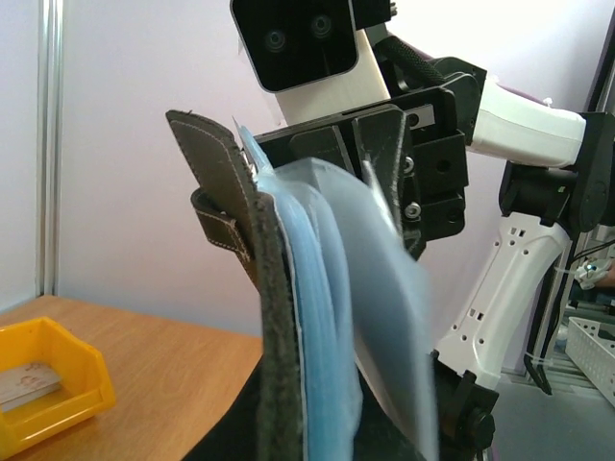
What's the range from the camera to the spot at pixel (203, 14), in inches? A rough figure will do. Maybe 27 inches.
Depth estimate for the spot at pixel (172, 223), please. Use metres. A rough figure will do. Roughly 0.75 metres from the viewpoint.
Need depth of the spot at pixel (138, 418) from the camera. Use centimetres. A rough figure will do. It's about 48 centimetres away.
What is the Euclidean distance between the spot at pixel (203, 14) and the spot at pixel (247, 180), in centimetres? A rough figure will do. Around 72 centimetres.
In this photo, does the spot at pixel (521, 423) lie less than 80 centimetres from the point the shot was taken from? Yep
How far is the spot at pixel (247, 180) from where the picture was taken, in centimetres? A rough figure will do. It's roughly 9 centimetres from the lens.
